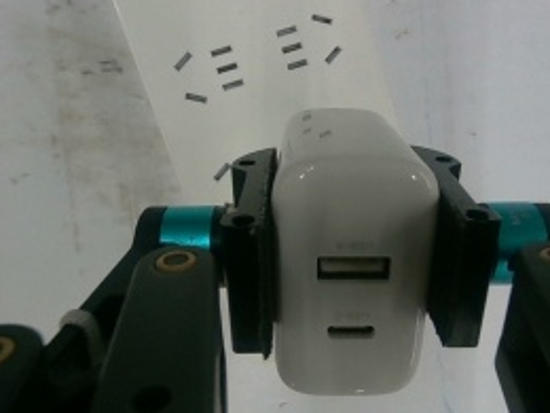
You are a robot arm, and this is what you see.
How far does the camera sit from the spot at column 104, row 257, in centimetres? approx. 20.0 cm
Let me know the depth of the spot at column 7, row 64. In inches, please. approx. 7.6 in
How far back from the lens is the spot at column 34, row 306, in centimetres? approx. 19.9 cm
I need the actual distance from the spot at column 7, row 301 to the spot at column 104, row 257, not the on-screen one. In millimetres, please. approx. 43 mm
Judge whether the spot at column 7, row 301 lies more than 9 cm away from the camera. yep
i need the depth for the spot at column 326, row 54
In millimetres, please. approx. 174 mm
